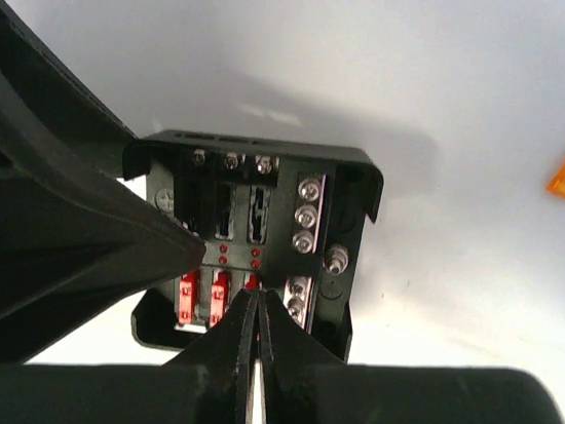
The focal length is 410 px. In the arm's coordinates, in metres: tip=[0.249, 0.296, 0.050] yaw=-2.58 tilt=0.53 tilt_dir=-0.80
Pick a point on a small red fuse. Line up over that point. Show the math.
Small red fuse: at (222, 284)
Where the gripper would land: (255, 280)
Gap right in the image ≈ -0.013 m
Gap up in the image ≈ 0.000 m
Image right, in the arm's axes = (cos(yaw), sin(yaw)) = (cos(-2.58), sin(-2.58)) = (-0.846, -0.533)
Image up, in the arm's axes = (-sin(yaw), cos(yaw)) = (0.533, -0.846)
Move = gap right * image right + gap up * image up = -0.013 * (-0.846, -0.533) + 0.000 * (0.533, -0.846) = (0.011, 0.007) m
Target = tip + move = (0.249, 0.296) + (0.011, 0.007) = (0.260, 0.303) m
Distance to move = sqrt(0.011^2 + 0.007^2) = 0.013 m
Lined up before the move (within 0.02 m)? 0.013 < 0.02, so yes
